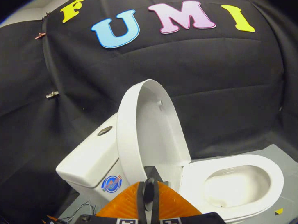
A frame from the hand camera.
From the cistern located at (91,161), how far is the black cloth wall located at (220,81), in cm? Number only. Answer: 81.9
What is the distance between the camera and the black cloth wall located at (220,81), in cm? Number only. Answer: 72.2
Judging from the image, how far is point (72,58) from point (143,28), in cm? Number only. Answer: 56.6
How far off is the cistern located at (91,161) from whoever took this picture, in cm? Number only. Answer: 23.1
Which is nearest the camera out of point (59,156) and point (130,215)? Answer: point (130,215)
